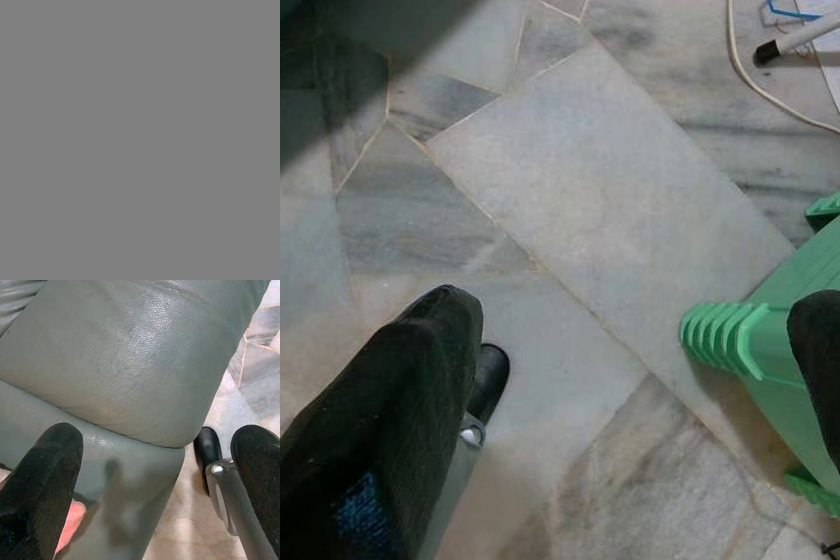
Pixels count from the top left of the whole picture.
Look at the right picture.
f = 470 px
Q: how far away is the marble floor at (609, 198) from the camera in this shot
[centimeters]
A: 67.0 centimeters
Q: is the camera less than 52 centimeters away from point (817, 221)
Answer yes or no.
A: No
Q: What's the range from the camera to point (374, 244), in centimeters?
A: 62.9 centimeters
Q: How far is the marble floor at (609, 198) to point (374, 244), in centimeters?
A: 31.9 centimeters
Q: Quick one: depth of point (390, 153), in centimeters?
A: 63.6 centimeters
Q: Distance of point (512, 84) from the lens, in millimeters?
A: 659 millimeters
